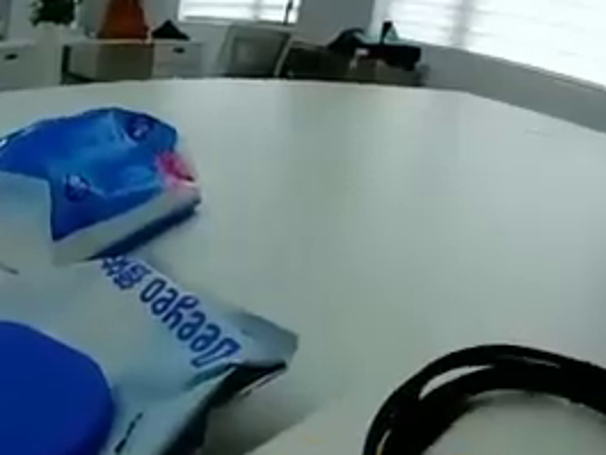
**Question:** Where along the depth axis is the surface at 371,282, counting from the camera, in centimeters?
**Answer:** About 26.7 centimeters

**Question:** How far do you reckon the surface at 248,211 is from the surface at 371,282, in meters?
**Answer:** About 0.118 meters

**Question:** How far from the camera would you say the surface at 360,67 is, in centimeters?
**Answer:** About 248.0 centimeters

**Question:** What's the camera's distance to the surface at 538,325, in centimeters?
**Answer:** About 23.4 centimeters

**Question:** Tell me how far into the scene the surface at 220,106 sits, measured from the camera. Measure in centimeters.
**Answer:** About 72.7 centimeters

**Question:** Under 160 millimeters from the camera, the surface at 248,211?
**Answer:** No

